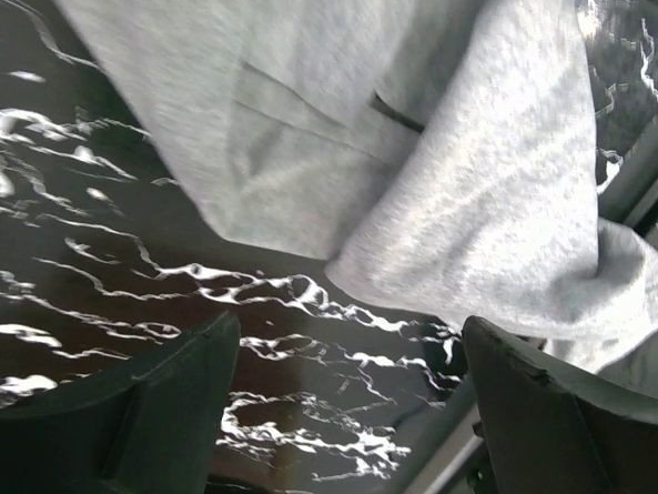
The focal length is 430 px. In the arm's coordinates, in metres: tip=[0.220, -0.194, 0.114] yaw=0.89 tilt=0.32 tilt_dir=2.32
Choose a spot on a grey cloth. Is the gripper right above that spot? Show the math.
Grey cloth: at (464, 219)
Going straight down, the gripper lands at: (345, 204)
Offset right in the image ≈ 0.056 m
Offset up in the image ≈ 0.008 m, ignoring height (the point only appears below the landing spot because of the viewpoint)
Image right, in the arm's axes = (cos(yaw), sin(yaw)) = (cos(0.89), sin(0.89)) = (0.629, 0.777)
Image up, in the arm's axes = (-sin(yaw), cos(yaw)) = (-0.777, 0.629)
Move = offset right × image right + offset up × image up = 0.056 × (0.629, 0.777) + 0.008 × (-0.777, 0.629) = (0.029, 0.049) m
Target = tip + move = (0.220, -0.194) + (0.029, 0.049) = (0.249, -0.145) m
Distance to move = √(0.029² + 0.049²) = 0.057 m
Lined up (within 0.02 m)? 0.057 ≥ 0.02, so no
